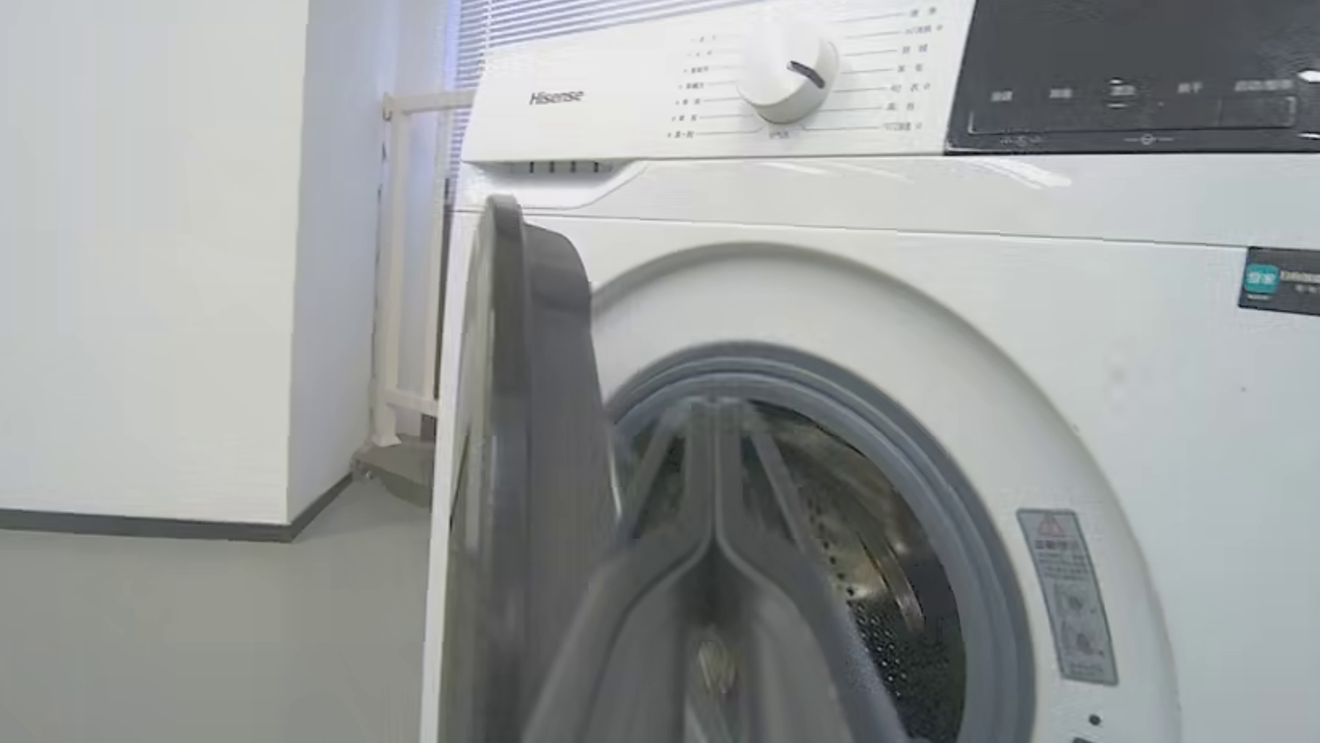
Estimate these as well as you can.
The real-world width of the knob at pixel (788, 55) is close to 2 in.
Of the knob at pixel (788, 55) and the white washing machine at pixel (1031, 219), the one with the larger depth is the knob.
